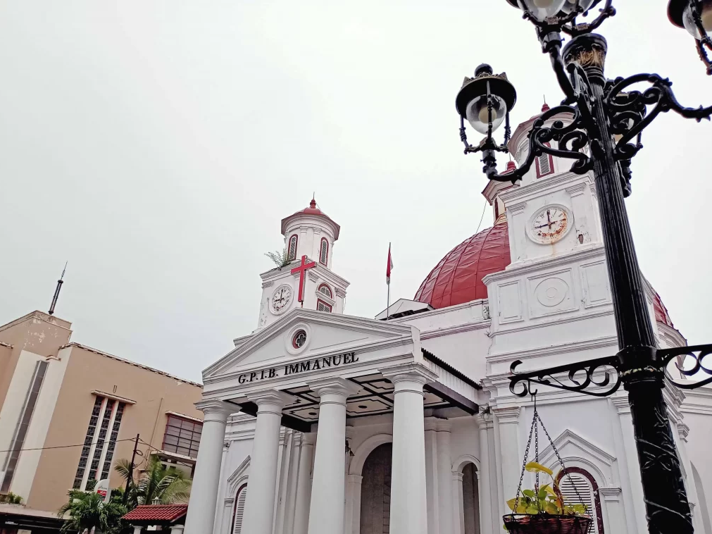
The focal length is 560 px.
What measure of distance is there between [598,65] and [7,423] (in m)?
29.6

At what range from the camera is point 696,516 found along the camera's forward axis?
45.6 ft

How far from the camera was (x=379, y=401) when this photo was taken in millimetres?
15820

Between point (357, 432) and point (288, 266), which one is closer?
point (357, 432)

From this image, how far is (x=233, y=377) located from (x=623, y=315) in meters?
13.5

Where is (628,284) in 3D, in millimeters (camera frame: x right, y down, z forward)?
(1861, 123, 3790)

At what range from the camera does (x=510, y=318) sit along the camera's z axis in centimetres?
1537

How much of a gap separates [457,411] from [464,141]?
454 inches

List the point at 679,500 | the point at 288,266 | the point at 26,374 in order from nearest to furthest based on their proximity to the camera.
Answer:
1. the point at 679,500
2. the point at 288,266
3. the point at 26,374

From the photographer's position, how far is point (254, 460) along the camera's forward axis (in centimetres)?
1405

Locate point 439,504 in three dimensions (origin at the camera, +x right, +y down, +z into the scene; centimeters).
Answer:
(221, 633, 1478)

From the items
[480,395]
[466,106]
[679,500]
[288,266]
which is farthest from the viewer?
[288,266]

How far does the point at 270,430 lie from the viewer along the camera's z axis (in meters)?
14.5

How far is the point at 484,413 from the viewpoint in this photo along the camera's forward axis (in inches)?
587

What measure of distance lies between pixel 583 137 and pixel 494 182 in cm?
2277

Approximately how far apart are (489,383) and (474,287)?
221 inches

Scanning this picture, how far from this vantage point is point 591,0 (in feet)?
13.5

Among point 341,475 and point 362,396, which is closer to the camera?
point 341,475

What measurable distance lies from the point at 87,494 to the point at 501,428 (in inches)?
620

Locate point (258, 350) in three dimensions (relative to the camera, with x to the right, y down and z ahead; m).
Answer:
(-2.76, 2.38, 15.81)

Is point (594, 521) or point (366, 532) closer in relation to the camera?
point (594, 521)

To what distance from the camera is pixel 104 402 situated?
93.1 ft

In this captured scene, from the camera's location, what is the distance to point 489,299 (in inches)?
635
